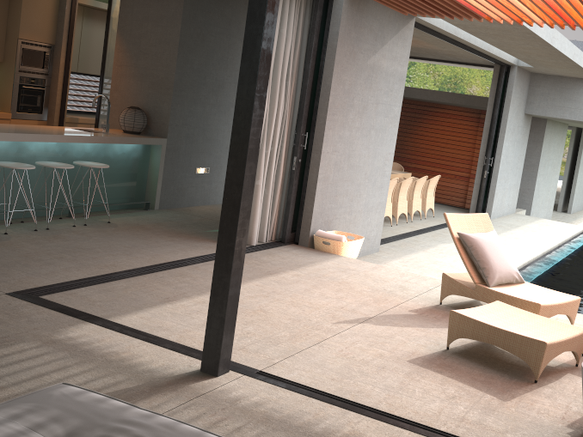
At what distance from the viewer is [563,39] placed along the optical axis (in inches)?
458

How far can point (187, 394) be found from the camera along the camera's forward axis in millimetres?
4130

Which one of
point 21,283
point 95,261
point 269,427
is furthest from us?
point 95,261

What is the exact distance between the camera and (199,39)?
31.7ft

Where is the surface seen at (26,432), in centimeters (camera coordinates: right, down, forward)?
(-90, 73, 267)

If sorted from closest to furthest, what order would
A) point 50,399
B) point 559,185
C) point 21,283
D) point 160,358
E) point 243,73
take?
point 50,399, point 243,73, point 160,358, point 21,283, point 559,185

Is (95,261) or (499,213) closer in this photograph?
(95,261)

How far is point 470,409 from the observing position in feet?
14.7

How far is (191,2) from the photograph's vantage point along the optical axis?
9384 millimetres

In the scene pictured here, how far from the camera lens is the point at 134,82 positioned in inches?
383

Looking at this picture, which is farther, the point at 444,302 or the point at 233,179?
the point at 444,302

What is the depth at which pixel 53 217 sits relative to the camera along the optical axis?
8.29m

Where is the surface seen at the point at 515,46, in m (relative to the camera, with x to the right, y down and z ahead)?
(3.59, -2.76, 11.90)

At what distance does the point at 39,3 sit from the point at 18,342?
666 centimetres

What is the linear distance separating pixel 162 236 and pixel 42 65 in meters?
3.65

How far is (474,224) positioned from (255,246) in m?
2.41

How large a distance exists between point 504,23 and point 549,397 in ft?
19.6

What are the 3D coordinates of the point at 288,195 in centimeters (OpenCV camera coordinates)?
(-3, -26, 853)

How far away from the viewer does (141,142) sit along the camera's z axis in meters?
9.13

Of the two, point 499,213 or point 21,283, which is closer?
point 21,283

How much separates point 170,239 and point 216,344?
3.73 m

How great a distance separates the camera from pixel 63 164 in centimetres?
793

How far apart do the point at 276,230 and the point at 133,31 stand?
10.7ft
